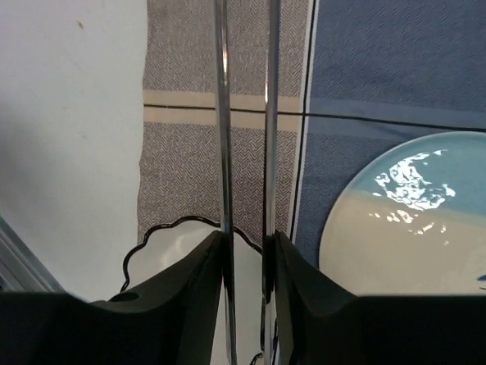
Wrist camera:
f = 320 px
Q1. Does the end effector need a leftward or rightward shift to align with the plate at (429, 221)?
A1. Right

Q2. How far should I advance the hand so its fingertips are level with the plate at (429, 221)? Round it.
A2. About 7 centimeters

